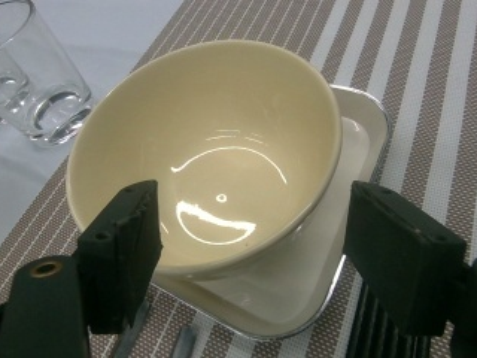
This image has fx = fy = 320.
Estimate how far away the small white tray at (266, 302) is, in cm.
16.9
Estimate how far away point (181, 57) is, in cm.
17.6
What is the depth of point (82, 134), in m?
0.158
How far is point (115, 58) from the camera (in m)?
0.306
